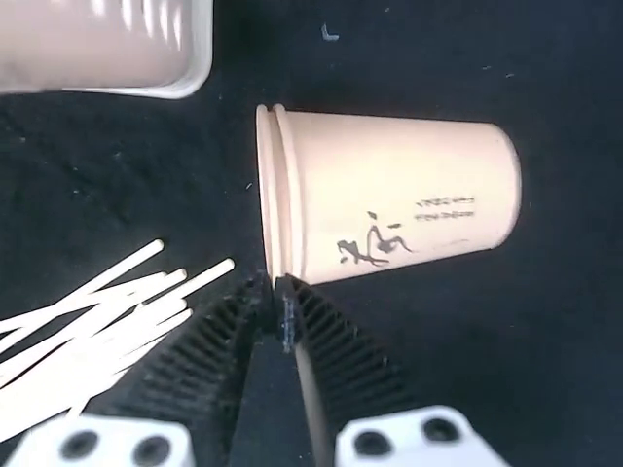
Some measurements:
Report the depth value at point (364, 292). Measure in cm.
Roughly 22.7 centimeters from the viewpoint.
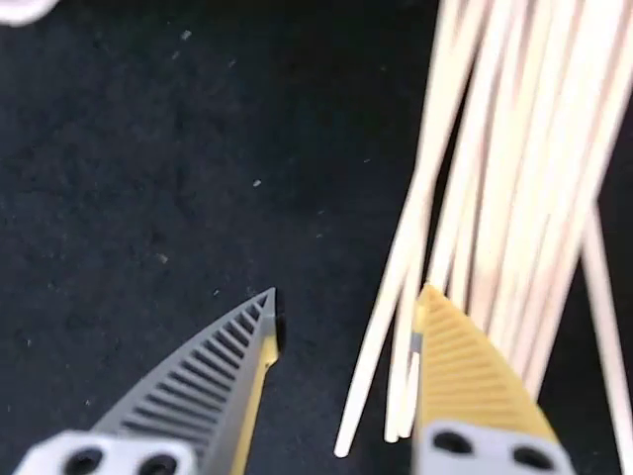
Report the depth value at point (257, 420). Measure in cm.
Roughly 17.6 centimeters from the viewpoint.
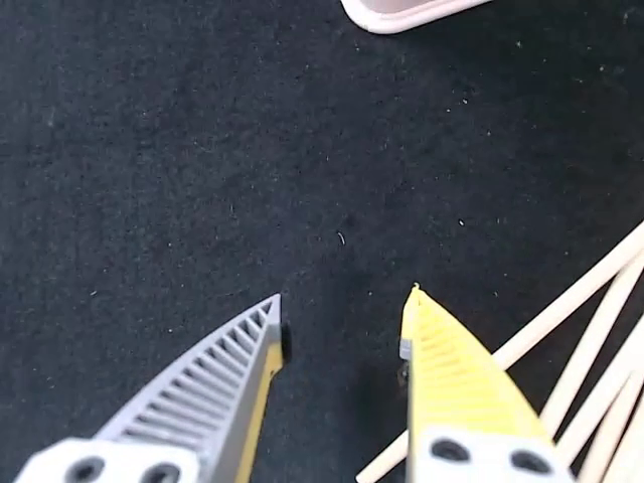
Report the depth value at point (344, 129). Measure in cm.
Roughly 18.0 centimeters from the viewpoint.
